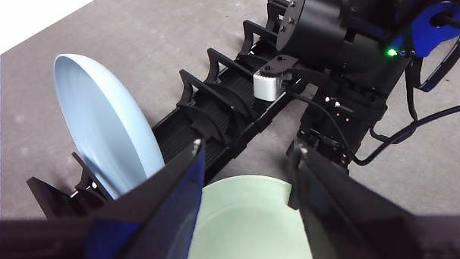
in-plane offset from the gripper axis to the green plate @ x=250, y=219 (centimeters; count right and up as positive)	0.2, -21.1
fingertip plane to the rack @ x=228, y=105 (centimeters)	27.4
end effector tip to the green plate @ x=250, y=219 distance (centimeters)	29.5
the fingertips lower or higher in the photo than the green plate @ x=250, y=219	higher
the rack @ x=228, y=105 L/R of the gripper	left
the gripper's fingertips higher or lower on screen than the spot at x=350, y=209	higher
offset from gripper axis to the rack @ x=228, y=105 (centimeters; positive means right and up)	-2.5, -10.1
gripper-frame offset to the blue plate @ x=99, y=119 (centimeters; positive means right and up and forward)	-17.4, -11.1, 25.7
